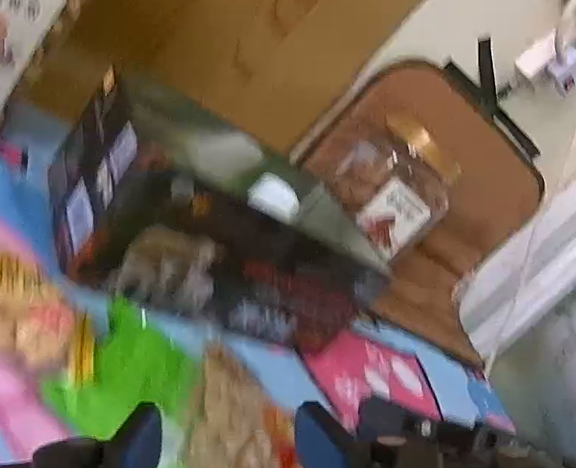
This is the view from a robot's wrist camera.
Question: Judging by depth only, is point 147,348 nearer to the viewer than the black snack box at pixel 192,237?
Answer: Yes.

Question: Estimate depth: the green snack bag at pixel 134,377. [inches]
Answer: Depth: 8.6 in.

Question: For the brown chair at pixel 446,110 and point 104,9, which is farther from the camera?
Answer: The brown chair at pixel 446,110 is the farther one.

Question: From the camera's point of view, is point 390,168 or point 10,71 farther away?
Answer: It would be point 390,168.

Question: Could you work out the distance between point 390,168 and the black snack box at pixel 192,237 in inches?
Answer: They're about 10.8 in apart.

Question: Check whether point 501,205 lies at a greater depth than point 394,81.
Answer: Yes.

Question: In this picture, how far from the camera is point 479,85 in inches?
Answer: Maybe 23.5 in.

